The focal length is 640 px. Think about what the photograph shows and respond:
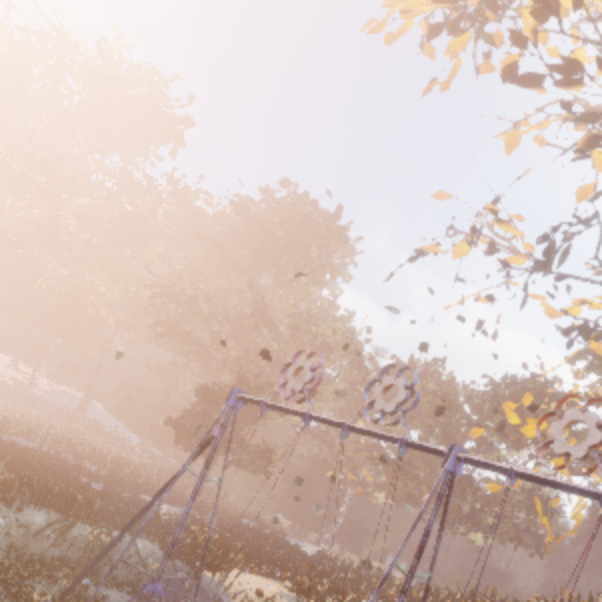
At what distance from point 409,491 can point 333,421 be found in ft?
132

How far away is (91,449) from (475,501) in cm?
2807

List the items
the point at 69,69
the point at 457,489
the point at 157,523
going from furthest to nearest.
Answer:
the point at 69,69 > the point at 457,489 > the point at 157,523

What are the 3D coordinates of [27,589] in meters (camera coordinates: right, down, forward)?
(-6.44, 6.88, 14.69)

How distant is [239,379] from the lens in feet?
132

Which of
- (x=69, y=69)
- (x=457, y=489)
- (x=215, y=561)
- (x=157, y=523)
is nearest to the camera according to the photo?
(x=215, y=561)

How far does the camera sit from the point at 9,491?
68.5 feet

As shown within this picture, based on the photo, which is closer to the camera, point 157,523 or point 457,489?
point 157,523

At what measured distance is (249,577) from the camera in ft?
73.3

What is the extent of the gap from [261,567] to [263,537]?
13693 mm

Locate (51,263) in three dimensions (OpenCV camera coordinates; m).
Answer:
(-23.98, -2.75, 66.71)

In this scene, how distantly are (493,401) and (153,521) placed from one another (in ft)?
98.5

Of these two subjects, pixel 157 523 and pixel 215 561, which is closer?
pixel 215 561

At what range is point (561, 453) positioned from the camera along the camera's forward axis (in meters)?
8.29

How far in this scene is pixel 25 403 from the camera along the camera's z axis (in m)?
73.5

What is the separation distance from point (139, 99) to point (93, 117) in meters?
5.53

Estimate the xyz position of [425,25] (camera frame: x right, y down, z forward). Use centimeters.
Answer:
(408, -842, 2216)

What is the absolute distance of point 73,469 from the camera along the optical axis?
34.1m

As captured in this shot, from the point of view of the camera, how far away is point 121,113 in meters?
68.4

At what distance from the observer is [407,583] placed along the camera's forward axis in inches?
349

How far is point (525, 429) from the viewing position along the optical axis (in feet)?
75.6

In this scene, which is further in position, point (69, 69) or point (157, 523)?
point (69, 69)

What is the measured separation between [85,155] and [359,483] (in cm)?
4192
